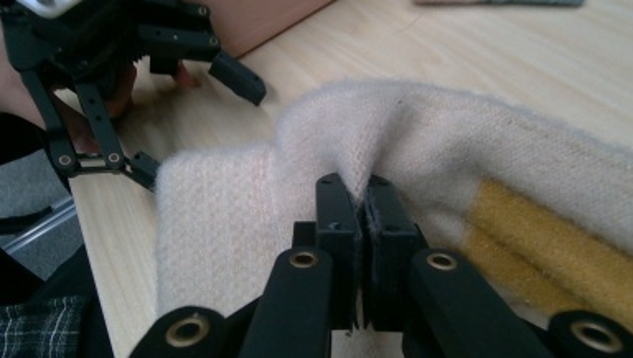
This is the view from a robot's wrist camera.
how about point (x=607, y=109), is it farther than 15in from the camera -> No.
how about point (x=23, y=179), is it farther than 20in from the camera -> Yes.
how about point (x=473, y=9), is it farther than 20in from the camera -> No.
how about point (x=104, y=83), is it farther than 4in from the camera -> Yes.
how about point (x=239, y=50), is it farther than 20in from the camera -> No.
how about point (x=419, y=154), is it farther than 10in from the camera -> No.
